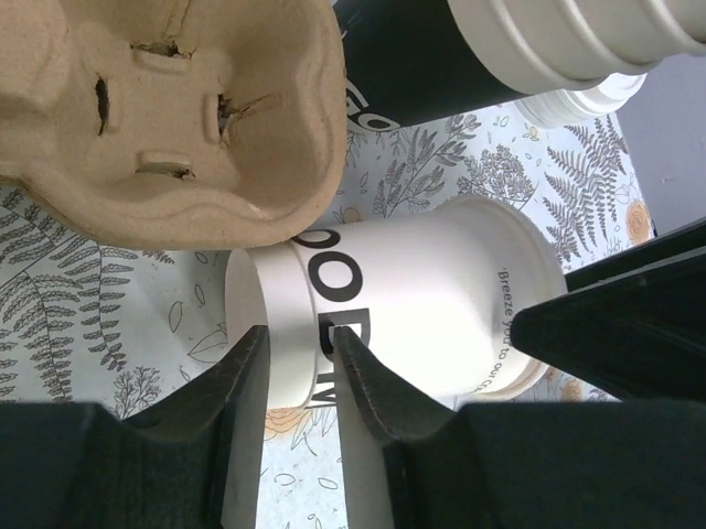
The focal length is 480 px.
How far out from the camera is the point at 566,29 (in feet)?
0.456

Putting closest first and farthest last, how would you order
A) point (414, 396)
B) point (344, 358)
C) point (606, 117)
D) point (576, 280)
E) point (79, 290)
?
point (414, 396)
point (344, 358)
point (79, 290)
point (576, 280)
point (606, 117)

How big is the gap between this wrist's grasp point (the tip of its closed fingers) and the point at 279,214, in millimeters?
38

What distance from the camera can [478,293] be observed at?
0.174 metres

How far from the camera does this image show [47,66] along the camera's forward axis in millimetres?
114

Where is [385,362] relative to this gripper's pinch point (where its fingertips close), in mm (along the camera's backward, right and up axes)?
(-14, 27, -13)

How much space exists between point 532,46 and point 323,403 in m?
0.133

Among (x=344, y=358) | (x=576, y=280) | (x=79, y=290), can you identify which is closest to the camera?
(x=344, y=358)

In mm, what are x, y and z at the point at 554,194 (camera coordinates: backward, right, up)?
(-356, 144, 50)

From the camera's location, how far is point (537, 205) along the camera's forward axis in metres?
0.343

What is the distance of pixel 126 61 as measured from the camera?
16.2 centimetres

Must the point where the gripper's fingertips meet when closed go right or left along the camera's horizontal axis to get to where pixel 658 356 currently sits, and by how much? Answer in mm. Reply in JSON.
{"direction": "right", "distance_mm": 104}

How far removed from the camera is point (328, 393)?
160mm

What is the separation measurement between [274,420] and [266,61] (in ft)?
0.493

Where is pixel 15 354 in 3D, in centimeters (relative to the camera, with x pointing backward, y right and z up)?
(-15.1, -11.6, -3.1)

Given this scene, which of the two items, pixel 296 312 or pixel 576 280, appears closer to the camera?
pixel 296 312

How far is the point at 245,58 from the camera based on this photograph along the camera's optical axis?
177 mm

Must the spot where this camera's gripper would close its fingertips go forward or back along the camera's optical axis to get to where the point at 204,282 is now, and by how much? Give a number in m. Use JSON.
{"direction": "forward", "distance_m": 0.045}

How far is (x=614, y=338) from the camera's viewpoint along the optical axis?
151 mm

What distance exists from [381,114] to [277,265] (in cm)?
9.8

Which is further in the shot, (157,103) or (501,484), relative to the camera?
(157,103)

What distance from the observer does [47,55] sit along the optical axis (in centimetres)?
11.4

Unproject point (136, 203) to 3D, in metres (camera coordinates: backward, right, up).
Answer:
(-0.127, -0.060, 0.017)

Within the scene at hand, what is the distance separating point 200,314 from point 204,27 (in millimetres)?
110

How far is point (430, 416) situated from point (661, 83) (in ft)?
1.623

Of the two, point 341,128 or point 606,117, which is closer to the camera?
point 341,128

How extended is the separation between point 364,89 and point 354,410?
0.159 meters
